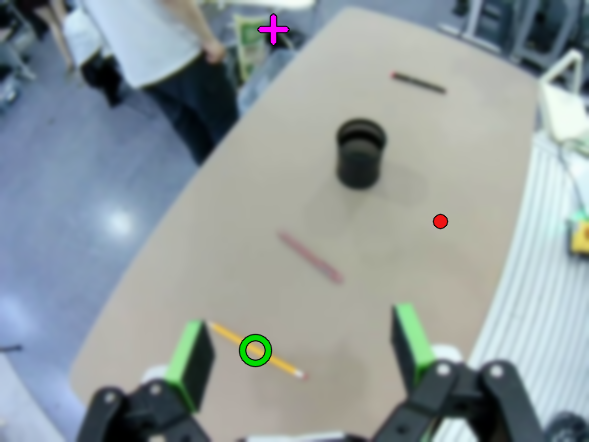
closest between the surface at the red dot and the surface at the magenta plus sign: the surface at the red dot
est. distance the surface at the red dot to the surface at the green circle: 386mm
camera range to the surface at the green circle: 504mm
